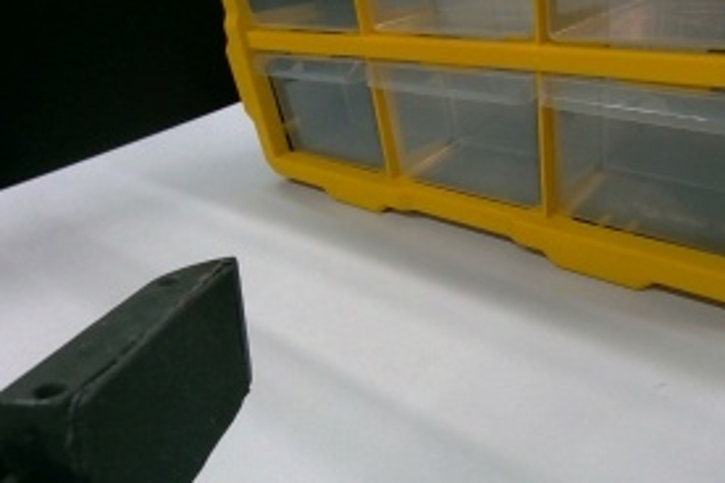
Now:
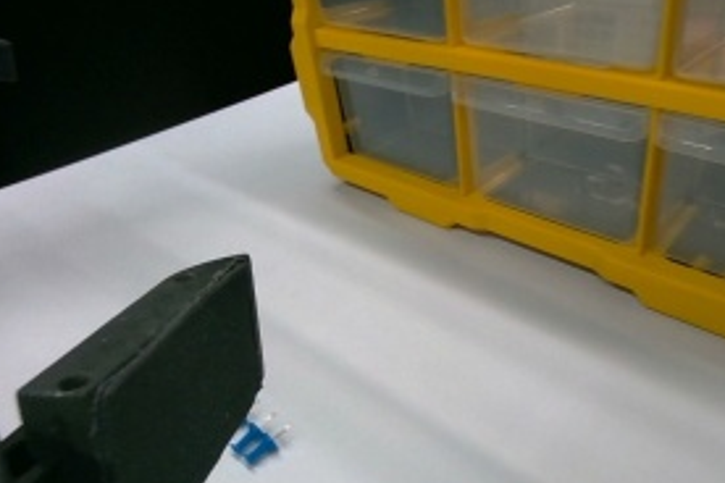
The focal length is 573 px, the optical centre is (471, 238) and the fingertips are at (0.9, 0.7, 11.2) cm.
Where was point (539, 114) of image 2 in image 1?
[443, 89]
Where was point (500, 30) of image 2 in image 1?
[411, 18]
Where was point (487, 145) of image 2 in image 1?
[412, 131]
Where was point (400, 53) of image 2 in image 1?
[321, 47]
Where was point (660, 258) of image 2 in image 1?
[567, 219]
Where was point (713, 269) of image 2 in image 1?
[616, 224]
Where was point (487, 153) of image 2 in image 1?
[414, 139]
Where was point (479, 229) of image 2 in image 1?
[406, 210]
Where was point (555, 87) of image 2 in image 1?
[454, 63]
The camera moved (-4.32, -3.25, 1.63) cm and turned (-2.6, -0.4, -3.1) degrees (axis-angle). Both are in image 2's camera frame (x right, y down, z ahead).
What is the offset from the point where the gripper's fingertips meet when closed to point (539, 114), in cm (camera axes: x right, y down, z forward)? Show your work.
Match in image 1: (443, 89)
Lens distortion: small
Corrected for the turn = (443, 89) rotated by (2.6, 0.4, 3.1) degrees = (456, 60)
Shift in x = 456 - 539 = -83 px
Pixels from centre = 456 - 471 = -15 px
Depth = (focal length * move right - pixels from centre * move ahead) / shift = (573 * (-4.32) - (-15) * 1.63) / (-83) = (-2475.36 - (-24.45)) / (-83) = -2450.91 / (-83) = 29.5 cm
Right of the camera = (x - centre x) * depth / focal length = (539 - 471) * 29.5 / 573 = 3.5 cm
Down from the camera = (y - centre y) * depth / focal length = (114 - 238) * 29.5 / 573 = -6.4 cm
Offset = (right, down, depth) - fingertips = (3.5, -6.4, 29.5) - (0.9, 0.7, 11.2) = (2.6, -7.1, 18.3) cm
Would the fingertips close on that exact spot? no
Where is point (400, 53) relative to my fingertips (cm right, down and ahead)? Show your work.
Match in image 1: (321, 47)
Lens distortion: small
Corrected for the turn = (321, 47) rotated by (2.6, 0.4, 3.1) degrees = (334, 10)
Shift in x = 334 - 400 = -66 px
Pixels from centre = 334 - 471 = -137 px
Depth = (focal length * move right - pixels from centre * move ahead) / shift = (573 * (-4.32) - (-137) * 1.63) / (-66) = (-2475.36 - (-223.31)) / (-66) = -2252.05 / (-66) = 34.1 cm
Right of the camera = (x - centre x) * depth / focal length = (400 - 471) * 34.1 / 573 = -4.2 cm
Down from the camera = (y - centre y) * depth / focal length = (53 - 238) * 34.1 / 573 = -11.0 cm
Offset = (right, down, depth) - fingertips = (-4.2, -11.0, 34.1) - (0.9, 0.7, 11.2) = (-5.1, -11.7, 22.9) cm
Would the fingertips close on that exact spot? no
